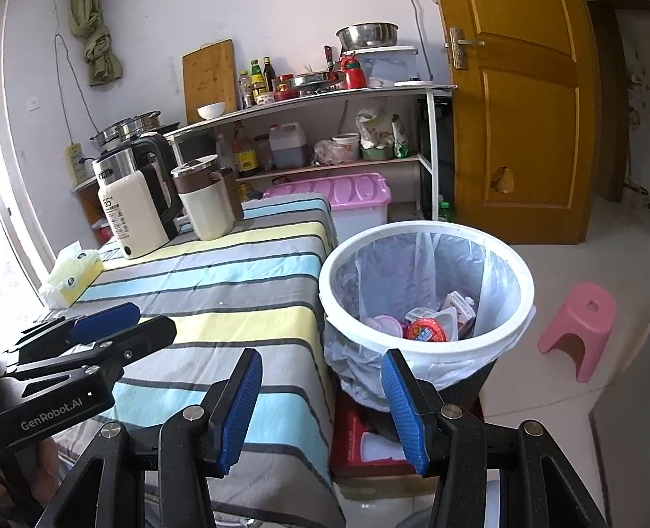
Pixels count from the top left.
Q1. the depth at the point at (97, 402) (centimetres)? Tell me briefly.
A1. Close to 8.2 cm.

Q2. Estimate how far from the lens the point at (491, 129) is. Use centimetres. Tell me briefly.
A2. Looks like 96.2 cm.

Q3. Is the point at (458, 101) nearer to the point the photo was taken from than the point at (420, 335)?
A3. No

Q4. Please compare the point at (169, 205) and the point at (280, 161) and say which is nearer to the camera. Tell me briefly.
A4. Looks like the point at (169, 205).

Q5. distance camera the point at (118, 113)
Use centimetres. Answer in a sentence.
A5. It's roughly 130.6 cm from the lens.

